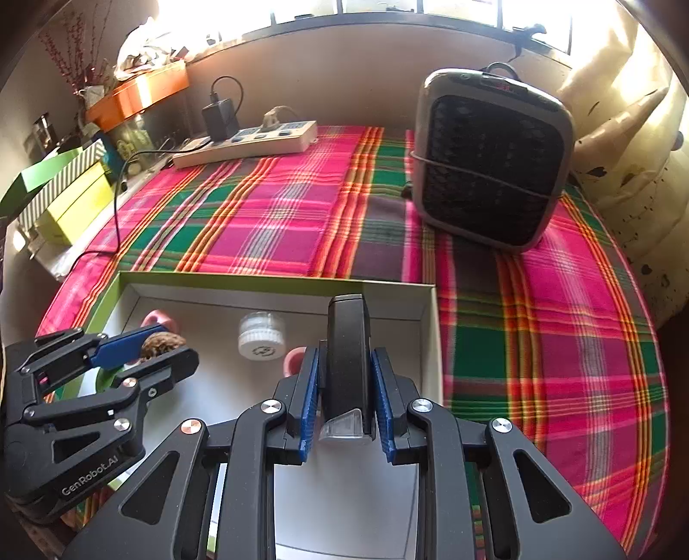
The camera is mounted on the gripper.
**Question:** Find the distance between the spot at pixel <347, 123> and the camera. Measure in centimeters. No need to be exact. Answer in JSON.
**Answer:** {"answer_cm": 44}

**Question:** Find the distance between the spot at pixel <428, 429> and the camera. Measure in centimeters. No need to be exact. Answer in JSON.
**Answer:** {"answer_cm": 7}

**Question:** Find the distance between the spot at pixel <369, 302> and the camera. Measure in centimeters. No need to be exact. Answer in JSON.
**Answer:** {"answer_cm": 15}

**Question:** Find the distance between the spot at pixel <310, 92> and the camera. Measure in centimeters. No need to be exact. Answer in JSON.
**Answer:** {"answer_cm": 40}

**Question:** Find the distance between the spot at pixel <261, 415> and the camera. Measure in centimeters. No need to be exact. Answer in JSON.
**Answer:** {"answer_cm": 7}

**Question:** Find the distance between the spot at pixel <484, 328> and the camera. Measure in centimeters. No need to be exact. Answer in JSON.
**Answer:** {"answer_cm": 15}

